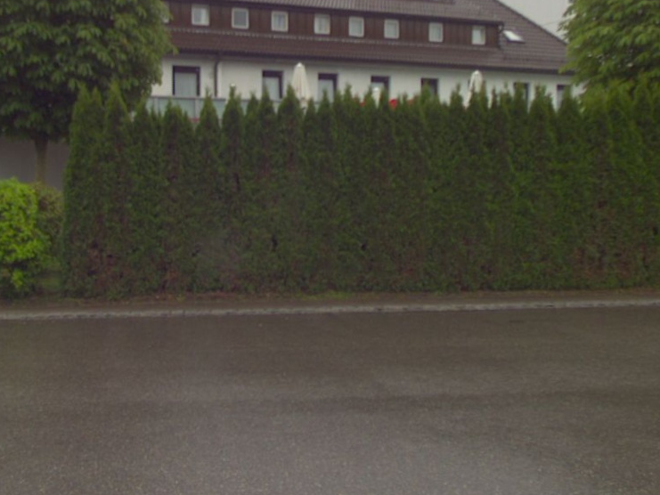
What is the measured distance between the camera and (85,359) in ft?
40.2

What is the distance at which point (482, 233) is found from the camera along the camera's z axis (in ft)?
43.9

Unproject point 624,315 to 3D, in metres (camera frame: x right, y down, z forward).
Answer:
(4.27, 0.96, 13.86)

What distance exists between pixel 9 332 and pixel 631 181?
931 cm

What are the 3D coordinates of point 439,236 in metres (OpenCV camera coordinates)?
(1.55, -0.17, 13.30)

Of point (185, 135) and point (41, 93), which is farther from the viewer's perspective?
point (41, 93)

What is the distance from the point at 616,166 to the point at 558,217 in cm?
114

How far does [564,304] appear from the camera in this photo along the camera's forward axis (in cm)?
1244

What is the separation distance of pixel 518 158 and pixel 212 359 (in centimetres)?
534

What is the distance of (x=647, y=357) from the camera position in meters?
13.9

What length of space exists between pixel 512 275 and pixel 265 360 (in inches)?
151

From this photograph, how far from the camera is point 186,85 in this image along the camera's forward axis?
34970mm

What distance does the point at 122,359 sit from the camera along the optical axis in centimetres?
1245

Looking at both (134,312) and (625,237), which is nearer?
(134,312)

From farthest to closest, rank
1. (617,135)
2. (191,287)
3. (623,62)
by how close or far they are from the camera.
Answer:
(623,62) → (617,135) → (191,287)

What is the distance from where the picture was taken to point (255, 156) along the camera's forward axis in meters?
12.7

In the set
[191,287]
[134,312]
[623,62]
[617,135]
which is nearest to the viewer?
[134,312]

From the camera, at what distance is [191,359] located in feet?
41.3

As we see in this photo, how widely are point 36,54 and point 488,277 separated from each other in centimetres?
878

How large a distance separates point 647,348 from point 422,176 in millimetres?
4144

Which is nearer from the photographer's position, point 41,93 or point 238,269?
point 238,269

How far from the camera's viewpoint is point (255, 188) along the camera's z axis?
1275 centimetres

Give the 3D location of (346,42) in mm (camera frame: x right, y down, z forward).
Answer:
(673, -8641, 38521)
